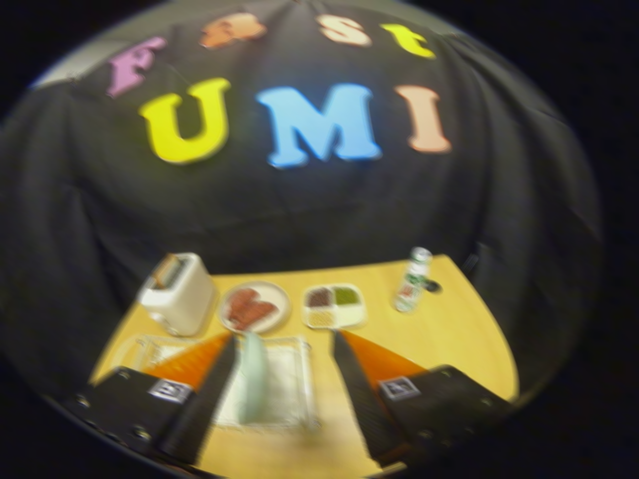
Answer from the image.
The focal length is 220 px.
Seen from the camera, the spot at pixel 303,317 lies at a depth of 51.8 cm.
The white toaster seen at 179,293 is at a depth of 40.2 cm.
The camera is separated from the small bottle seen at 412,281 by 44.5 cm.
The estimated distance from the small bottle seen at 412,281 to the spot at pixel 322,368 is 28.8 cm.
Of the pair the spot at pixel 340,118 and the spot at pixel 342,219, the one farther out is the spot at pixel 342,219.
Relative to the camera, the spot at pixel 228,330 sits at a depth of 47.3 cm.
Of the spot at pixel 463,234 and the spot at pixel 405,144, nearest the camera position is the spot at pixel 405,144.
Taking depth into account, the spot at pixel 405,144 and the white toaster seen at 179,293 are 78.5 cm apart.
